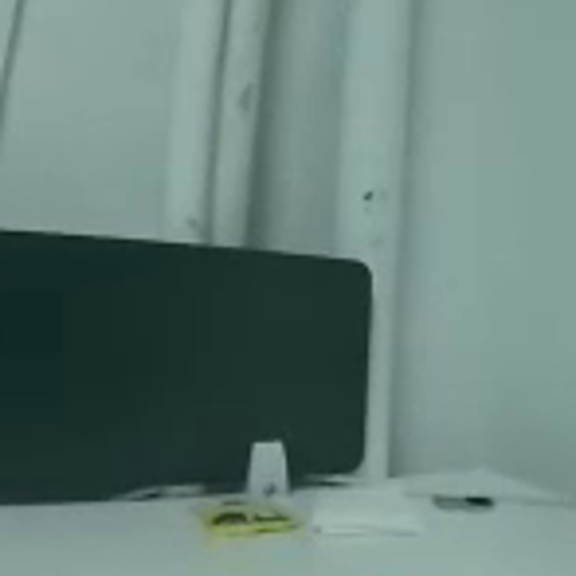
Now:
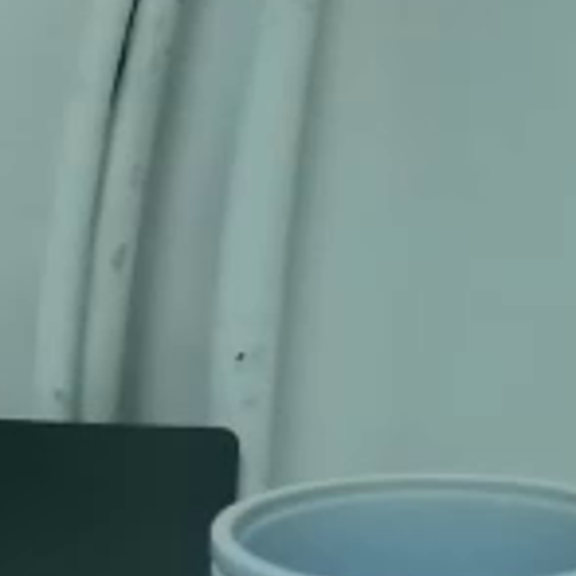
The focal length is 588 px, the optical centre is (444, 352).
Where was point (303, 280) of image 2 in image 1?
[419, 138]
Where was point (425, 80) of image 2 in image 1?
out of view
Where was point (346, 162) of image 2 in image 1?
[454, 26]
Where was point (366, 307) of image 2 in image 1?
[480, 169]
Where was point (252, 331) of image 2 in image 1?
[378, 171]
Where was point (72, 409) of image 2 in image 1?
[204, 234]
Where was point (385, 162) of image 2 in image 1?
[492, 28]
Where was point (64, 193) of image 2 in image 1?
[191, 31]
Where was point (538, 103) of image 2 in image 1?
out of view
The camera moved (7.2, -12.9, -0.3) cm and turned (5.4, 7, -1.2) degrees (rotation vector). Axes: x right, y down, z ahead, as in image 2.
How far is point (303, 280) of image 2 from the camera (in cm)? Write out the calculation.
Same point in image 1: (419, 138)
Lens distortion: too large to triangulate
Depth ≈ 85.0 cm
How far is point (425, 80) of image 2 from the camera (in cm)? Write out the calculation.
Same point in image 1: out of view, so can't triangulate
Depth ≈ 92.0 cm
